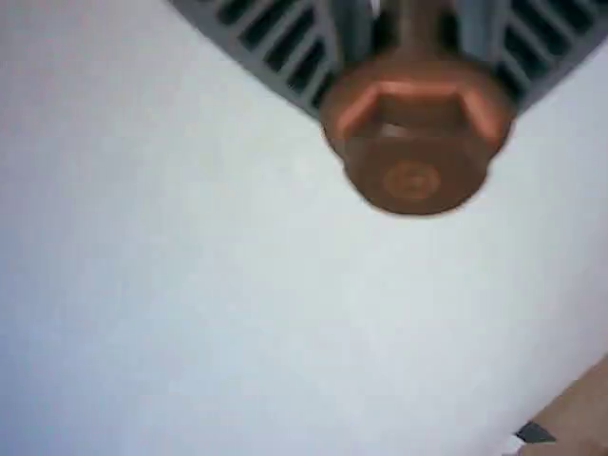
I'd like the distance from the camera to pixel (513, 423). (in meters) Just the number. 0.253
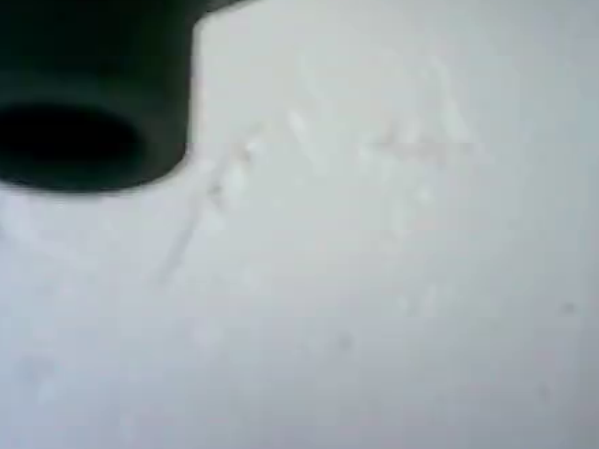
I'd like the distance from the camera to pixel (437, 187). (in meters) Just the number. 0.222
